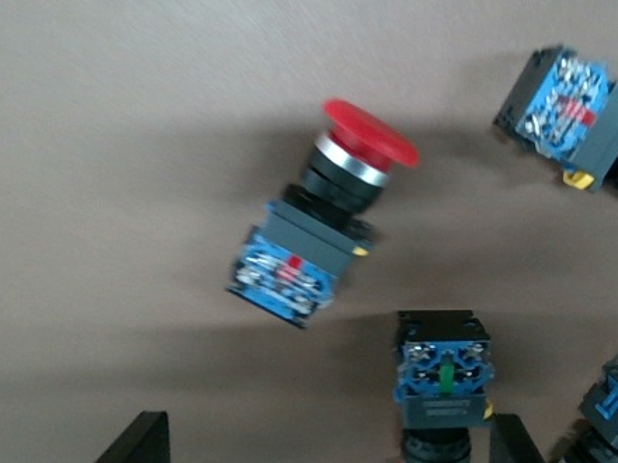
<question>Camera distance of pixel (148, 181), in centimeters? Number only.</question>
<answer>21.5</answer>
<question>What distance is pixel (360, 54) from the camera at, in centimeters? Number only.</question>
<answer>20.0</answer>
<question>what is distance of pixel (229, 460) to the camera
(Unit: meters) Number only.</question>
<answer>0.249</answer>
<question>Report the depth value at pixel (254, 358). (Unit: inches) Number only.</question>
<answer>9.3</answer>
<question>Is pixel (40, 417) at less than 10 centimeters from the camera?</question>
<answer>no</answer>
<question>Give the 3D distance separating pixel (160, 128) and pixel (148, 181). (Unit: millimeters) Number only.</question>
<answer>21</answer>
